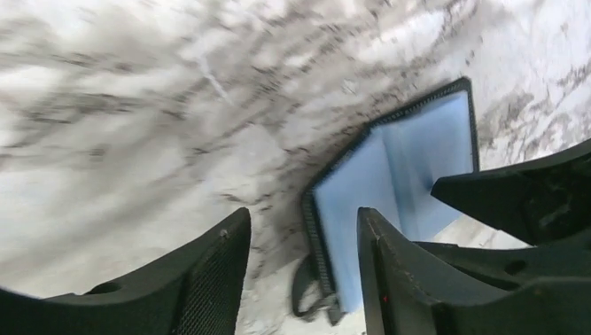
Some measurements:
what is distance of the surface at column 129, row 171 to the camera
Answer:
169 mm
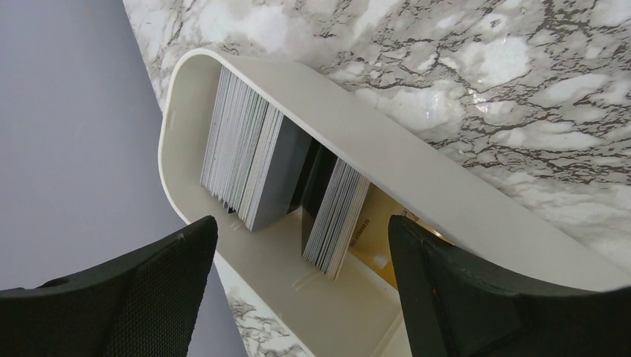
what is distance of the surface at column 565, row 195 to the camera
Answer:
151 mm
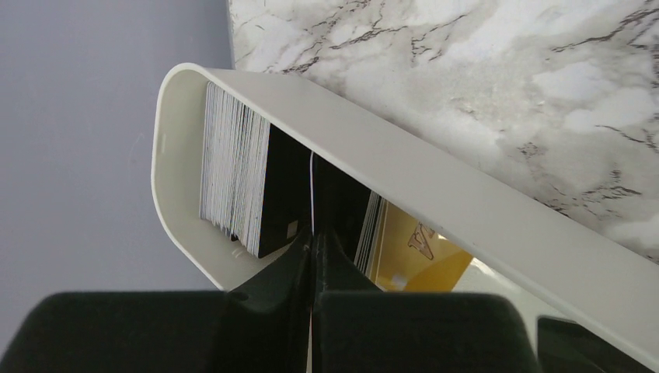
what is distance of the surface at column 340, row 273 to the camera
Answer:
90 mm
